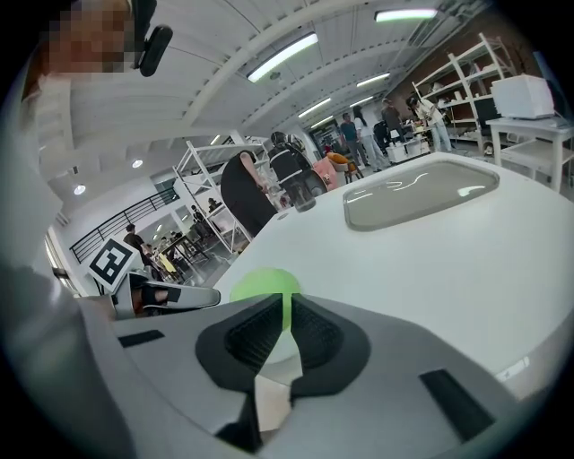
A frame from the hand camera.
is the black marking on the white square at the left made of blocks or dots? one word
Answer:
blocks
what is distance of the surface at <210, 109> to the camera
In centimeters, please. Number only.
Answer:
205
Looking at this photo, what's the depth of the surface at <381, 146> (centimeters)? Number only.
Answer:
338
Camera-to-point at <262, 287> range (centimeters)? Number only.
Answer:
15
Give the 3D distance separating the surface at <251, 220> and the point at <262, 287>. In centimeters, please. Number only.
Answer:
107
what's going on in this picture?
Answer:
a gripper with dark fingertips is at a white table with a tray on it, in a big white-ceilinged room with shelves and people in the background.
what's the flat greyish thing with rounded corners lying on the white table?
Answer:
it looks like a shallow tray.
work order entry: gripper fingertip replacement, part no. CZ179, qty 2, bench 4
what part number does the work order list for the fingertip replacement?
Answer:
the part number listed is CZ179.
